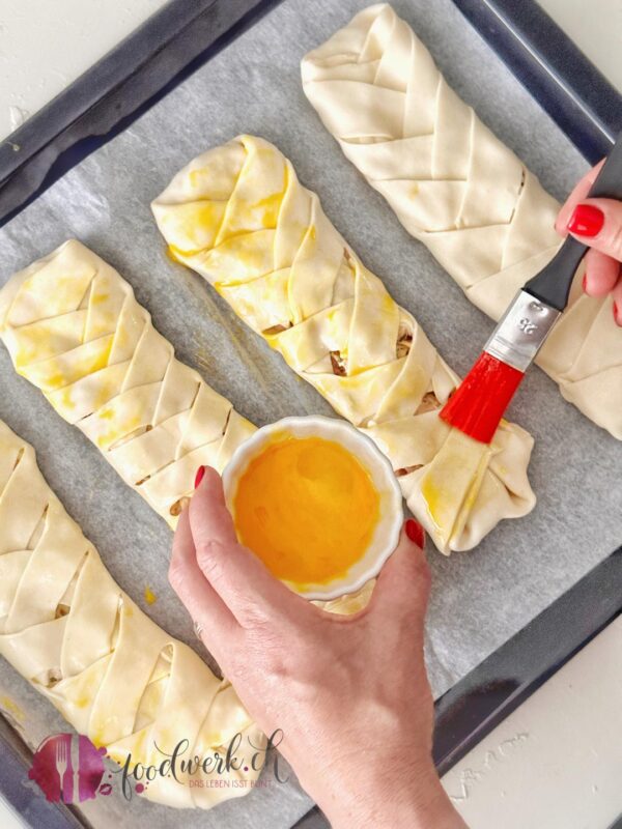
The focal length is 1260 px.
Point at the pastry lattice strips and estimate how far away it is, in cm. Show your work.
Location: (339, 332)
Edges: (193, 161), (501, 518)
Size in the image = sqrt((501 - 193)^2 + (518 - 161)^2) = 472 px
True size ≈ 24.9 cm
Distance = focal length * true size / size in the image = 1260 * 24.9 / 472 = 66.5 cm
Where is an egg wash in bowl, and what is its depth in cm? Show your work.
Location: (314, 504)
Edges: (256, 433), (372, 576)
Size in the image = sqrt((372 - 256)^2 + (576 - 433)^2) = 184 px
True size ≈ 8.5 cm
Distance = focal length * true size / size in the image = 1260 * 8.5 / 184 = 58.2 cm
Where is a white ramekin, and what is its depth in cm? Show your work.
Location: (376, 474)
Edges: (279, 422), (385, 561)
Size in the image = sqrt((385 - 279)^2 + (561 - 422)^2) = 175 px
True size ≈ 8.1 cm
Distance = focal length * true size / size in the image = 1260 * 8.1 / 175 = 58.3 cm
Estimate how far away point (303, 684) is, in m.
0.515
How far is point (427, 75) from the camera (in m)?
0.671
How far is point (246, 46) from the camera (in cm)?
68.6
